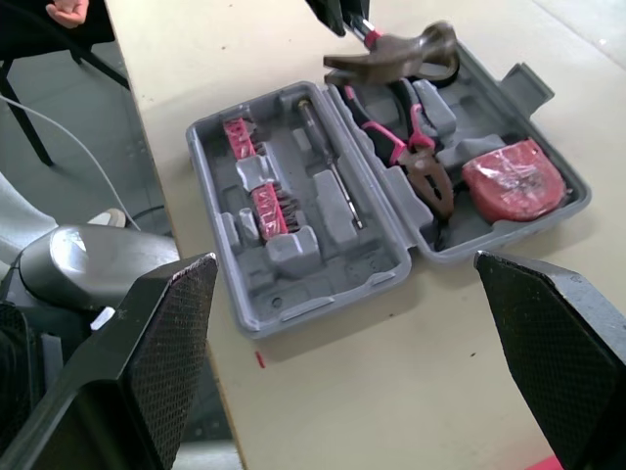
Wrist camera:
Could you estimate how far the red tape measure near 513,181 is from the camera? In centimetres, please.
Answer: About 25.6 cm.
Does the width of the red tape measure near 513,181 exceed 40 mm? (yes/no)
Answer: Yes.
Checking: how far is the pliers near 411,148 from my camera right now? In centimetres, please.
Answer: About 29.5 cm.
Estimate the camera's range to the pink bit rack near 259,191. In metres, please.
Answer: About 0.290 m.
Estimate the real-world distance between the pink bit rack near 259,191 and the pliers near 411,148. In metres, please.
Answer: About 0.121 m.
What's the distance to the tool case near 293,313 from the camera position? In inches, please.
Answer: About 9.3 in.
